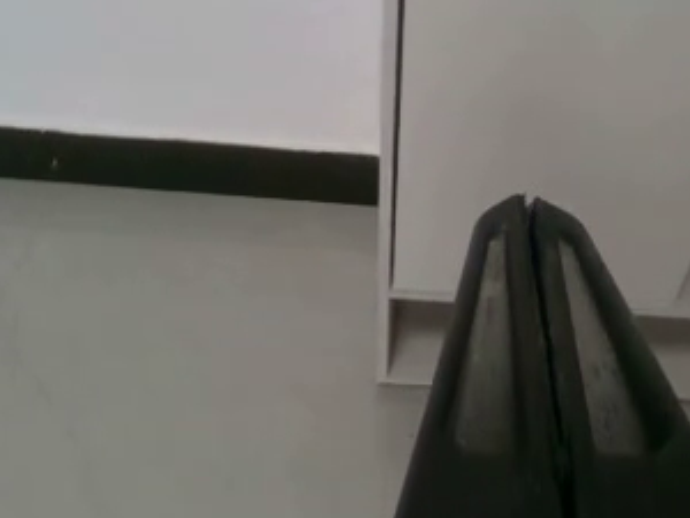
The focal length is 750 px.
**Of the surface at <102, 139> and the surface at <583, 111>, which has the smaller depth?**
The surface at <583, 111>.

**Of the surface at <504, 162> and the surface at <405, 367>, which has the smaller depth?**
The surface at <504, 162>.

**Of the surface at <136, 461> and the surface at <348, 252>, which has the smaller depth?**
The surface at <136, 461>.

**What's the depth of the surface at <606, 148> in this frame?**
Approximately 44.4 centimeters.

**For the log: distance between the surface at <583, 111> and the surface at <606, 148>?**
Approximately 3.3 centimeters.

